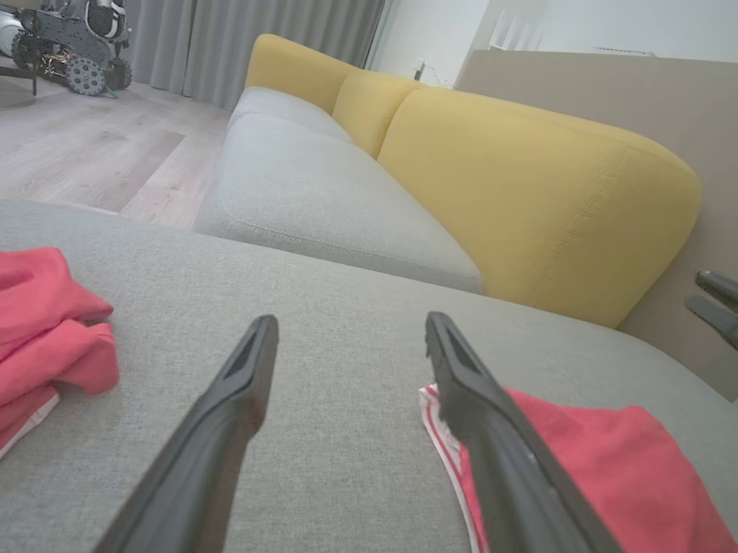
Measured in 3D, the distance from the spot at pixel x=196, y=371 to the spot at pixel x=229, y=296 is 10 cm.
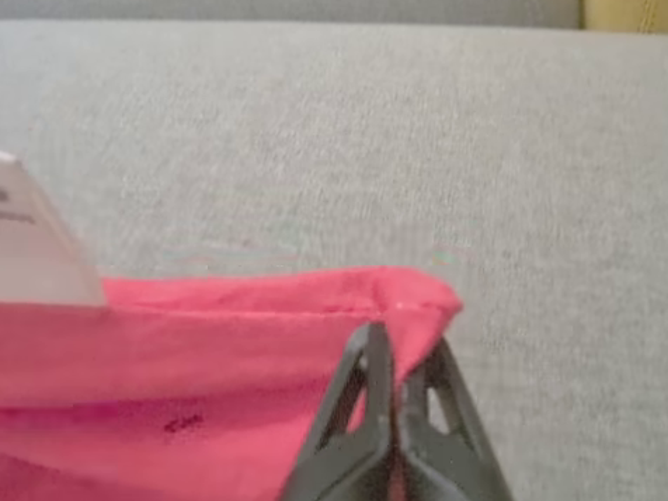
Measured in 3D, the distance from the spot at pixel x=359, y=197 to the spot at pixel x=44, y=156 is 12 cm.
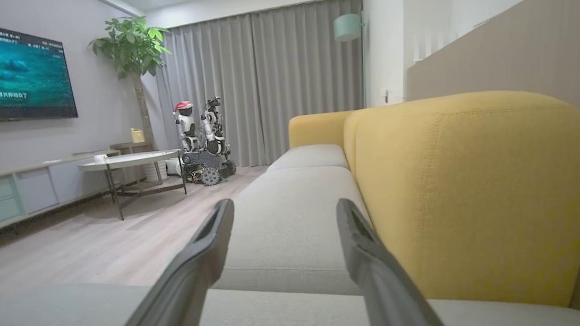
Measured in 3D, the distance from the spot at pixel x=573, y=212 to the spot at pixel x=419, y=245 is 25 cm.
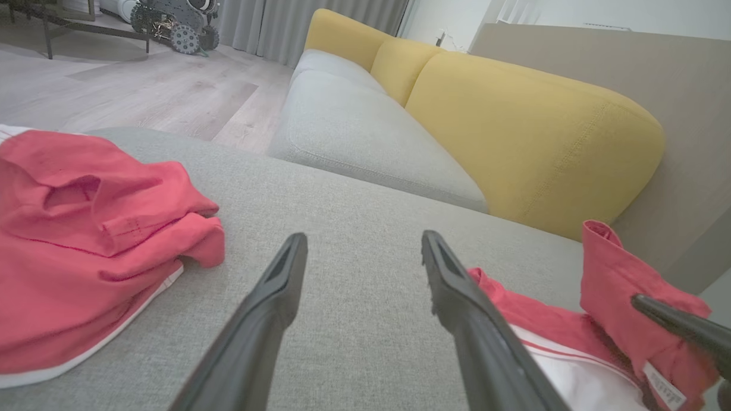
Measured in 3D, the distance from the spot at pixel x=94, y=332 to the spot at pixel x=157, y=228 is 7 cm.
